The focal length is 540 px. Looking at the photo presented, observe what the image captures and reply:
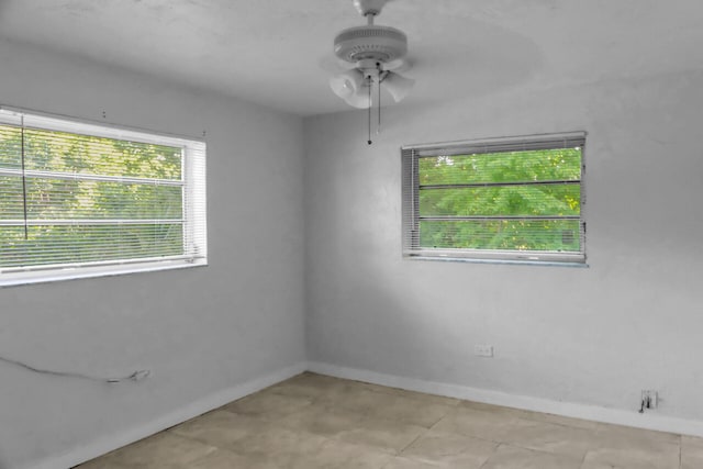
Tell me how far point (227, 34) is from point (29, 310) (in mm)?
1748

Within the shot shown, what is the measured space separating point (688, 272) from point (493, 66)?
176cm

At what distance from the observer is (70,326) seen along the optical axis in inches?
118

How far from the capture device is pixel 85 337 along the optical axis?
307 cm

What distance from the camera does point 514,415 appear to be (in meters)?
3.74

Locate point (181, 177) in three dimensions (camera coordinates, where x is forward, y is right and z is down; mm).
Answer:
(3764, -1174, -395)

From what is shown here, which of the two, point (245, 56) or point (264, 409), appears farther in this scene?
point (264, 409)

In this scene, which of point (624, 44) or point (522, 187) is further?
point (522, 187)

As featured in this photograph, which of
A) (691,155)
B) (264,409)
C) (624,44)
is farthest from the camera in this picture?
(264,409)

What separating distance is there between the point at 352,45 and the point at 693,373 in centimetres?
290

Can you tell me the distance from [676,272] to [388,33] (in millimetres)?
2453

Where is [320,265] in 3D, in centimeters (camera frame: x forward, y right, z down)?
(474, -27, 27)

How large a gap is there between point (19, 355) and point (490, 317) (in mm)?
2970

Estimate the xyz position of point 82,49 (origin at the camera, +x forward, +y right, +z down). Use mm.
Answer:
(2898, -1431, -983)

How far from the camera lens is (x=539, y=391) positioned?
3.82m

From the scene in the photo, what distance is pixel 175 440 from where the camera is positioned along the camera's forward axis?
11.0ft

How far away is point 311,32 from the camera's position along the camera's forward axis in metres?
2.60

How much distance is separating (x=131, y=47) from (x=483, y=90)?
2.24 meters

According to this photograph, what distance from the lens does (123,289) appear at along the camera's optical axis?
328 centimetres

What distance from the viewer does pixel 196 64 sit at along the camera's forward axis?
3.14 meters

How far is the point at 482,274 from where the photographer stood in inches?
157

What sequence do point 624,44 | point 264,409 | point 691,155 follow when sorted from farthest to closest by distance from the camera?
point 264,409 > point 691,155 > point 624,44

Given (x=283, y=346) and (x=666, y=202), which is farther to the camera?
(x=283, y=346)
